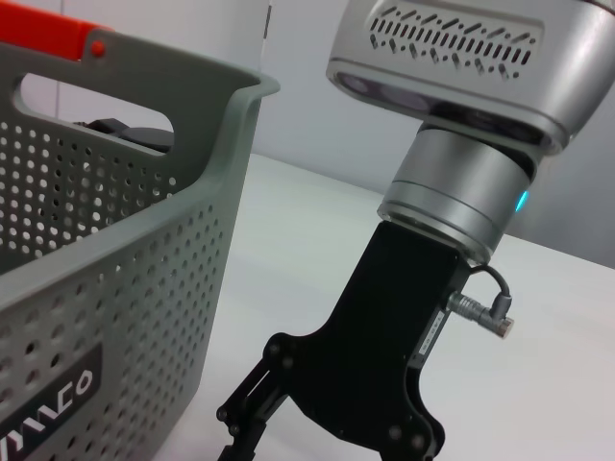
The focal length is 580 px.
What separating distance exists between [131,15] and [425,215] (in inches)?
16.91

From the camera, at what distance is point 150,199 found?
0.353m

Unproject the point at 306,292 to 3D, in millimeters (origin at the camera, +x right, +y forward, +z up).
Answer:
(4, 497, -50)

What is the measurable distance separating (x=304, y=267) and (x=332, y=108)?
0.338 m

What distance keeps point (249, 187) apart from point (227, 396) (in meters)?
0.387

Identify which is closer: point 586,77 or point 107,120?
point 586,77

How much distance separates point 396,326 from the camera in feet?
0.735

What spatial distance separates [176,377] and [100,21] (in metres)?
0.354

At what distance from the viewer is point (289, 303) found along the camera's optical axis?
0.472 metres

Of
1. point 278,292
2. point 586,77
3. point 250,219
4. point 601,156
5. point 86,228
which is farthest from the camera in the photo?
point 601,156

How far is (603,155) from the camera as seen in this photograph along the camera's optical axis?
0.735m

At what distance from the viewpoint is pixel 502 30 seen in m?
0.193

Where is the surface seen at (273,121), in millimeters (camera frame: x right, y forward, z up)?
(-39, 840, 162)

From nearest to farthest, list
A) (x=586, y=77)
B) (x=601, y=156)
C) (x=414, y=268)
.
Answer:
1. (x=586, y=77)
2. (x=414, y=268)
3. (x=601, y=156)

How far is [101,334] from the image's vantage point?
0.658ft

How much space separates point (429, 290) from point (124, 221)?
113mm

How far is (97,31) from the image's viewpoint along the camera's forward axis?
336 mm

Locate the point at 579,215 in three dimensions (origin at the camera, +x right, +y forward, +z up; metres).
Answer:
(0.362, 0.767, 0.024)

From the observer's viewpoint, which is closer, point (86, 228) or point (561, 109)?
point (561, 109)

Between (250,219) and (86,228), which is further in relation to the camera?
(250,219)

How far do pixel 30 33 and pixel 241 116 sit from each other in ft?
0.597

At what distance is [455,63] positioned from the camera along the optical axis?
0.652ft

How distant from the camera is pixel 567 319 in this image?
1.835 feet
